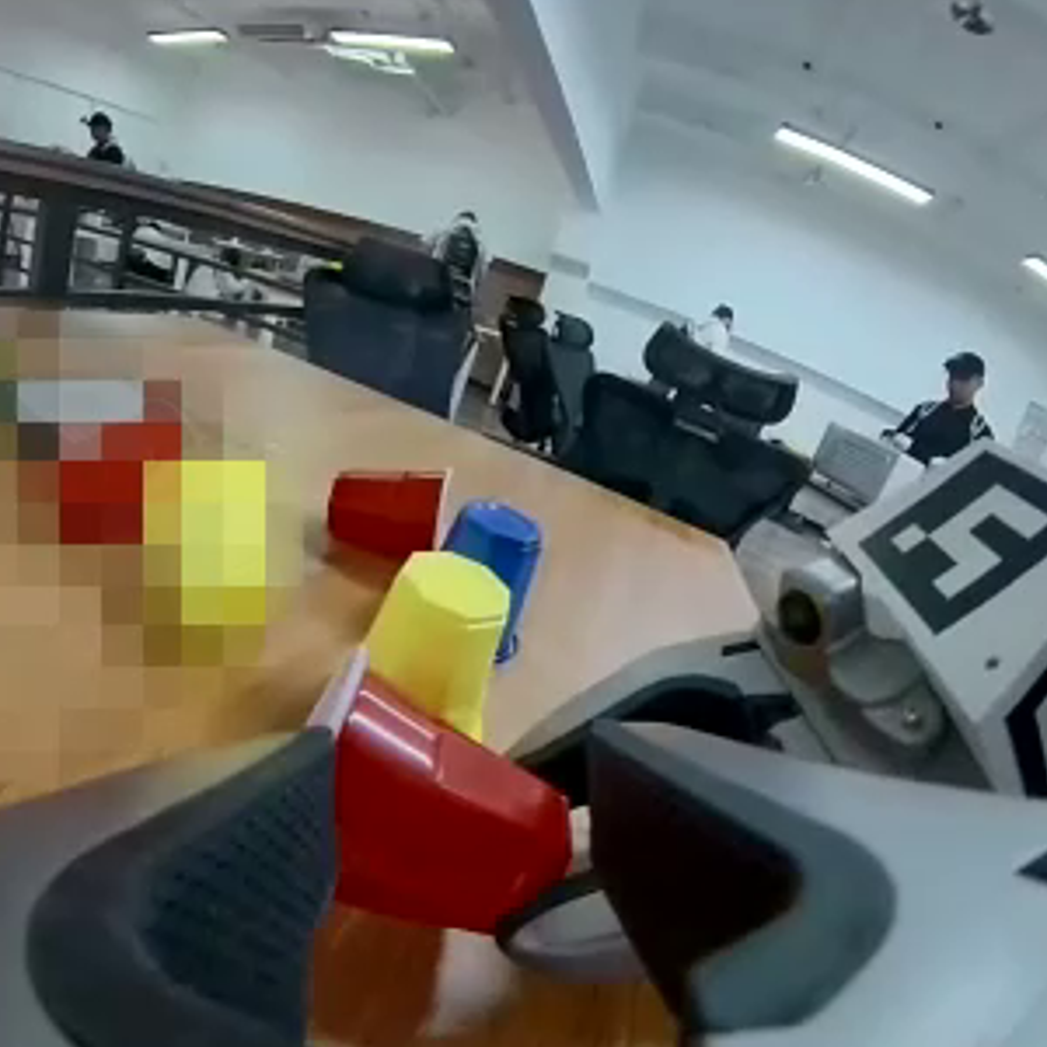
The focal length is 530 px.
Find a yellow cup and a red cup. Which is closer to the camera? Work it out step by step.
Yellow cup: pixel (441, 622), depth ≈ 19.1 cm
Red cup: pixel (378, 511), depth ≈ 33.8 cm
Depths: 19.1 < 33.8
Closer: yellow cup
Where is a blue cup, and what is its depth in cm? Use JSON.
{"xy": [490, 535], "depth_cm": 27.1}
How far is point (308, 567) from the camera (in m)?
0.322
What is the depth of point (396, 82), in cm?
437.1
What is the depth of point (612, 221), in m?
4.362
